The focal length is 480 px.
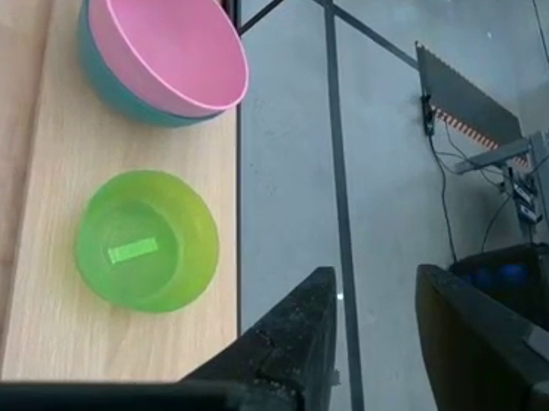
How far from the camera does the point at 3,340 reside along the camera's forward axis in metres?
0.363

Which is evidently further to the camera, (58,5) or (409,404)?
(409,404)

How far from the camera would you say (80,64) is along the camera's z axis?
44.6cm

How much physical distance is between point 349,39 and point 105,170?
7.026ft

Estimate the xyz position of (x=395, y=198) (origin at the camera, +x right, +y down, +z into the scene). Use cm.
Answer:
(58.7, -3.2, 225.2)

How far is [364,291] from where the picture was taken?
1965 mm

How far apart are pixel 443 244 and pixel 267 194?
111.7cm

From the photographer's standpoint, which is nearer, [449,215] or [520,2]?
[449,215]

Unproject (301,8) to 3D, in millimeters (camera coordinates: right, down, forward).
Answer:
(128, -905, 2180)

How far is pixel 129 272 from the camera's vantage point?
0.427 metres

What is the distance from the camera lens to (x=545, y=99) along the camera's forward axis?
399.4 cm

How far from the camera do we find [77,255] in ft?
1.308

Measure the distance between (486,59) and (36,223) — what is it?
3606 millimetres

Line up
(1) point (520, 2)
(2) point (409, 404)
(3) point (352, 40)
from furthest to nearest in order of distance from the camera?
(1) point (520, 2) → (3) point (352, 40) → (2) point (409, 404)

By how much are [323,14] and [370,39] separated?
0.332 meters

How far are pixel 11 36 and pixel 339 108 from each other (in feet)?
5.941

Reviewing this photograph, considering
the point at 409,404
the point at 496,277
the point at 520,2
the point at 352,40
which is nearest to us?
the point at 409,404

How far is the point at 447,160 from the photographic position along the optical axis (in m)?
2.630

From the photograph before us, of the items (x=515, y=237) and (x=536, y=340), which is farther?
(x=515, y=237)

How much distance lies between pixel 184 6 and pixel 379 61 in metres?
2.186

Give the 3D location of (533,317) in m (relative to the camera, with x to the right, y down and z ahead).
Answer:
(1.147, 0.496, 2.000)

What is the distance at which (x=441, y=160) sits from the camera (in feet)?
8.536

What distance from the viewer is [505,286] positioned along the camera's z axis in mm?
2121
